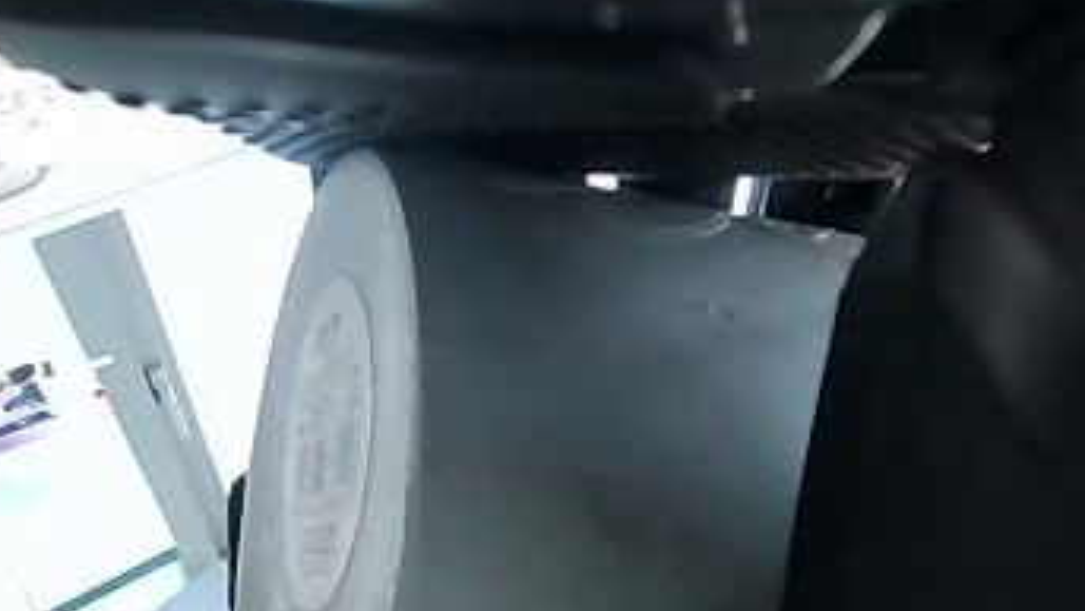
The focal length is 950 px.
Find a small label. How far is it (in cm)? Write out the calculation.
Location: (333, 362)
Endpoints: (318, 610), (338, 281)
Size in pixels = √((338 - 318)² + (610 - 281)²) = 330 px
Physical size ≈ 2.7 cm
Distance = focal length · physical size / size in pixels = 950 · 2.7 / 330 = 7.8 cm
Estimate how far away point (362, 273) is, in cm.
7.4
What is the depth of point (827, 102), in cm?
5.8
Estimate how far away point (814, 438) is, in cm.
6.5
